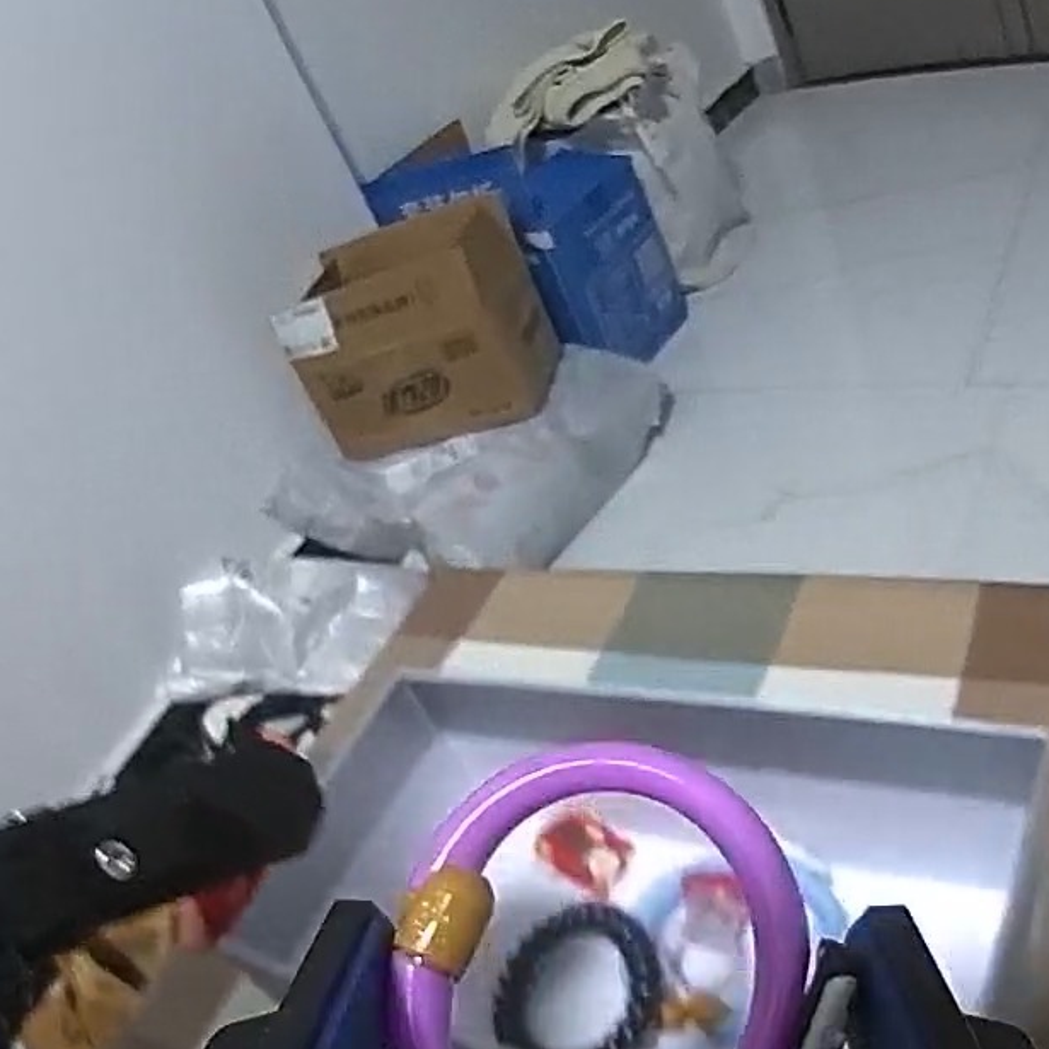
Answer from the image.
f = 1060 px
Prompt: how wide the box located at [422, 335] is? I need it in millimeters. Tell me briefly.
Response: The box located at [422, 335] has a width of 288 millimeters.

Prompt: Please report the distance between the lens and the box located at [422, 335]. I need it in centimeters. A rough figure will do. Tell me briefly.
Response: The box located at [422, 335] is at a depth of 111 centimeters.

